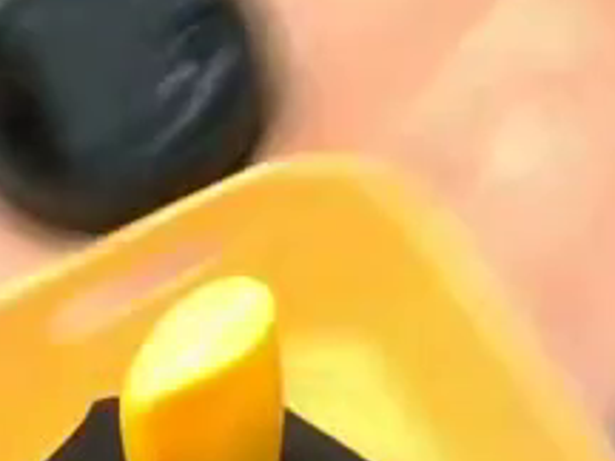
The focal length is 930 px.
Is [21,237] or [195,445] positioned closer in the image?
[195,445]

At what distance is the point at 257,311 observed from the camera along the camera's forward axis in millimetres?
82

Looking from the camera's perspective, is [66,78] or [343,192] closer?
[343,192]

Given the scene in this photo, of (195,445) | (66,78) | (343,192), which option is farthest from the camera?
(66,78)

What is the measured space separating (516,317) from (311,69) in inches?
4.83

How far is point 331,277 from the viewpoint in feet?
0.895

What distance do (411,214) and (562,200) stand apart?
104mm

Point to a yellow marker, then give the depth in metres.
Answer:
[197,451], 0.079 metres

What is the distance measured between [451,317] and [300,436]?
5.94 inches

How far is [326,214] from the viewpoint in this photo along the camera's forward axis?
253mm

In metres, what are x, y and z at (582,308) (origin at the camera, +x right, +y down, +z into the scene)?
(0.080, 0.024, 0.304)

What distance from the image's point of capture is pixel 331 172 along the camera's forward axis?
24.2cm

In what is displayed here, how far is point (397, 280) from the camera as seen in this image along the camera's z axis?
0.856ft

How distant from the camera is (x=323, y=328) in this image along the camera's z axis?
29.1cm

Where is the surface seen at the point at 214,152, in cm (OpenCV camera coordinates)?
(-3.2, -2.7, 32.1)

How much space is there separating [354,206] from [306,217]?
14 mm

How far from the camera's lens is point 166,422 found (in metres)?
0.077

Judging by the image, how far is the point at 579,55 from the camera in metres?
0.352
